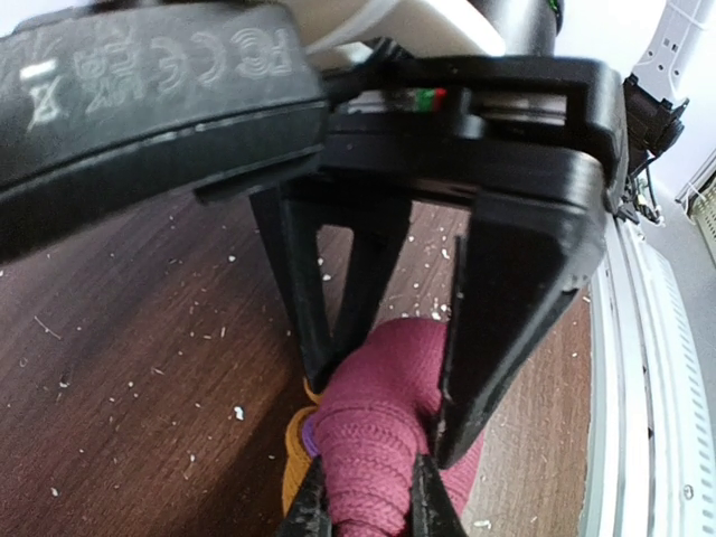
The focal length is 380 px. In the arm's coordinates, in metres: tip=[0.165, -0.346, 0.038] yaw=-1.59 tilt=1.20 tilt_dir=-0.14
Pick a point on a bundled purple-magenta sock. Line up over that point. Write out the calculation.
Bundled purple-magenta sock: pixel (382, 397)
Spot straight below the gripper: (371, 471)
Offset right in the picture ~ -0.002 m
Offset up in the picture ~ 0.017 m
Picture right, in the arm's axes = (cos(yaw), sin(yaw)) = (cos(-1.59), sin(-1.59)) = (-0.019, -1.000)
Picture up, in the arm's axes = (-sin(yaw), cos(yaw)) = (1.000, -0.019)
Move = offset right * picture right + offset up * picture up = -0.002 * (-0.019, -1.000) + 0.017 * (1.000, -0.019) = (0.017, 0.002) m
New position = tip + move = (0.165, -0.346) + (0.017, 0.002) = (0.182, -0.344) m
Distance to move = sqrt(0.017**2 + 0.002**2) = 0.017 m
Lined up before the move (within 0.02 m)? 0.017 < 0.02, so yes
